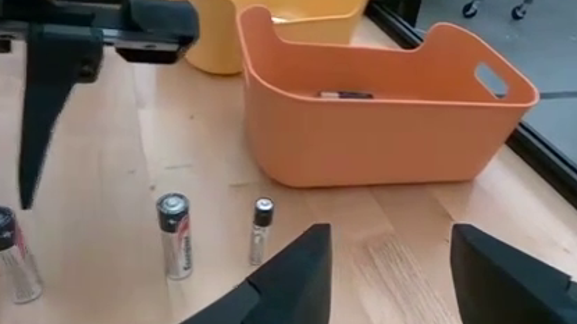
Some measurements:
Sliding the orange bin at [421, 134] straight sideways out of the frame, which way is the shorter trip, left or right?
right
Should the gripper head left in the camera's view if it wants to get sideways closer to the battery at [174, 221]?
yes
